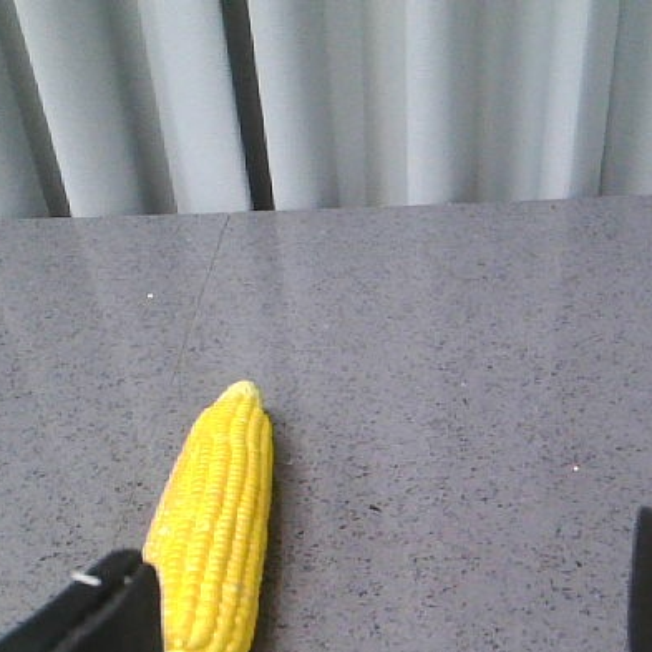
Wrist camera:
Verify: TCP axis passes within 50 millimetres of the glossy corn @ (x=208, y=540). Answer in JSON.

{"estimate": false}

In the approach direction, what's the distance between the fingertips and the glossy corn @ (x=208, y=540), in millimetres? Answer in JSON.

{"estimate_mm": 186}

